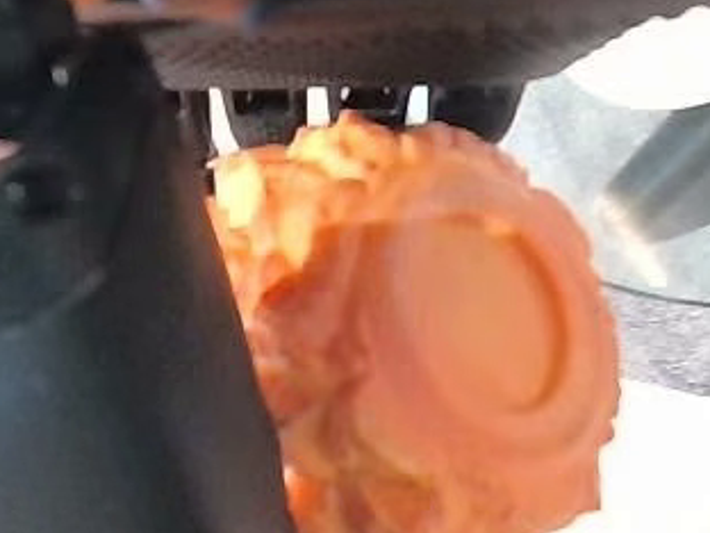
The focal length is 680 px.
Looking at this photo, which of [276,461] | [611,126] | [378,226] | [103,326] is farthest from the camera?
[611,126]

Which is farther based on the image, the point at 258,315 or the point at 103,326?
the point at 258,315

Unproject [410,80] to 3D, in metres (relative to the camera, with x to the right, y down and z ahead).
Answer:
(0.007, -0.024, 0.089)

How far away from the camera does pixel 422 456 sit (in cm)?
9.9

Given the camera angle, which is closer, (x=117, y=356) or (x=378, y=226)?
(x=117, y=356)

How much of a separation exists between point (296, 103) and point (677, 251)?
0.313 meters

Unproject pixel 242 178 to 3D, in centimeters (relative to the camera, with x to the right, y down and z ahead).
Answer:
(-2.2, -1.7, 12.9)

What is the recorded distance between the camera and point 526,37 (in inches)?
3.01

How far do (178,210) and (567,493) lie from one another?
0.085 metres

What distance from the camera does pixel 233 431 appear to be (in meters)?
0.069

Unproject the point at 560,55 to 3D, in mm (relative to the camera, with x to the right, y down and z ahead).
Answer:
(23, -24, 82)

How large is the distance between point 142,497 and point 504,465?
6.3 centimetres

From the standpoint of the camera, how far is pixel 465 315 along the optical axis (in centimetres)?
11.0

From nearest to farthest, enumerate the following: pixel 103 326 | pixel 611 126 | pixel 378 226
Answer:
pixel 103 326, pixel 378 226, pixel 611 126

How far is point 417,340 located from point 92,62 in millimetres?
66

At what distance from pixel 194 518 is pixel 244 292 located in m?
0.052

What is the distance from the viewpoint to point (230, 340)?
6.9cm

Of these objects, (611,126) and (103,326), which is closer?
(103,326)

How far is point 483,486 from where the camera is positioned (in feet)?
0.335

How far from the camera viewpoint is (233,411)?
0.225ft

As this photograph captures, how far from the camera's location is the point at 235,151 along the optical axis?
0.143 m

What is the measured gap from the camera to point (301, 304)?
10.9 cm

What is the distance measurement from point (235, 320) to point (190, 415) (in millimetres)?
12
